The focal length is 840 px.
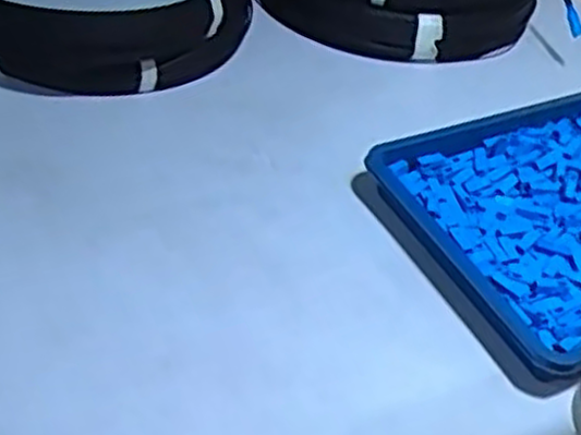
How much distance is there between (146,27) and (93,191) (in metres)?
0.15

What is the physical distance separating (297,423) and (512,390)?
14.5 centimetres

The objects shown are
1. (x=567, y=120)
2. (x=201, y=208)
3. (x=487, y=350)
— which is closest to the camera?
(x=487, y=350)

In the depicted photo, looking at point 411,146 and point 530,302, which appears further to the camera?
point 411,146

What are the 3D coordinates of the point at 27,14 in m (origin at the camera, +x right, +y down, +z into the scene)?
(-0.209, -0.162, 0.665)

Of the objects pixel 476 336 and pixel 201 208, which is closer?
pixel 476 336

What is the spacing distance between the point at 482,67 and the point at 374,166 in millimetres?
253

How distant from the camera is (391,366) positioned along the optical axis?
22.10 inches

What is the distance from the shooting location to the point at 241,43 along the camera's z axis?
0.81m

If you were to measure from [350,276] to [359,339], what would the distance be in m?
0.06

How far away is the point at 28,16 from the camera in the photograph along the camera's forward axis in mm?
665

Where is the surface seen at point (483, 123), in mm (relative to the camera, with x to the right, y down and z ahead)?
(165, -80, 716)

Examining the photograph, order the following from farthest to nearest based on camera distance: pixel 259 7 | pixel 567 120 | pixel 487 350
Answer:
pixel 259 7, pixel 567 120, pixel 487 350

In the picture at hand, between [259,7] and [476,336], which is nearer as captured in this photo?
[476,336]

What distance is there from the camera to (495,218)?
666 millimetres

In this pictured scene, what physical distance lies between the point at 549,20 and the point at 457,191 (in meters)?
0.32

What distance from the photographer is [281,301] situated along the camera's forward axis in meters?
0.59

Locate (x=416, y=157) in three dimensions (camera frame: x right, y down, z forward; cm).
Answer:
(10.4, -4.9, 68.8)

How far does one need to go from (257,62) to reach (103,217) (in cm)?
26.4

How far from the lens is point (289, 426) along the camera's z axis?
51.1 cm

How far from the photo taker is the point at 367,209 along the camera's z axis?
2.243ft

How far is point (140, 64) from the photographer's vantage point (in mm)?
710

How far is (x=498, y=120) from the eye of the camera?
71.9 cm
